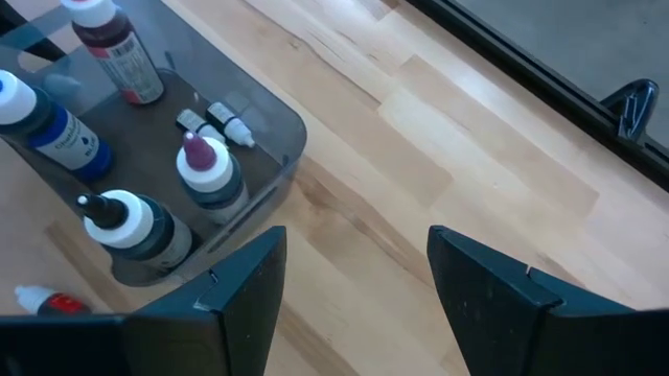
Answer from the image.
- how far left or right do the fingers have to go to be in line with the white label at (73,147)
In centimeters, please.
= left by 18.8
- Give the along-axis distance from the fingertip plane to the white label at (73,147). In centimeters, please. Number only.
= 12.9
